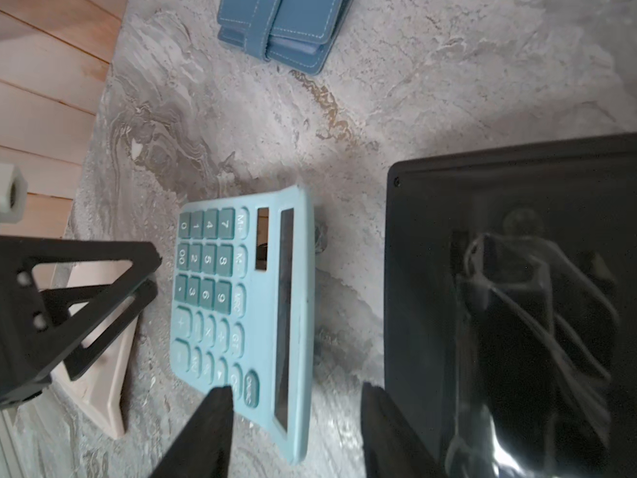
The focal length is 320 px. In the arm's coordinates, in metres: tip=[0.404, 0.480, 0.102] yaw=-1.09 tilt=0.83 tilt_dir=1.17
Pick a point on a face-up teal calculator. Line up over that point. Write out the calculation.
Face-up teal calculator: at (242, 318)
Where the gripper would land: (393, 349)
Gap right in the image ≈ -0.077 m
Gap up in the image ≈ 0.010 m
Image right, in the arm's axes = (cos(yaw), sin(yaw)) = (cos(-1.09), sin(-1.09)) = (0.462, -0.887)
Image up, in the arm's axes = (-sin(yaw), cos(yaw)) = (0.887, 0.462)
Move = gap right × image right + gap up × image up = -0.077 × (0.462, -0.887) + 0.010 × (0.887, 0.462) = (-0.027, 0.073) m
Goal = tip + move = (0.404, 0.480) + (-0.027, 0.073) = (0.377, 0.553) m
Length of the move = √((-0.027)² + 0.073²) = 0.078 m
Already lined up (within 0.02 m)? 0.078 ≥ 0.02, so no
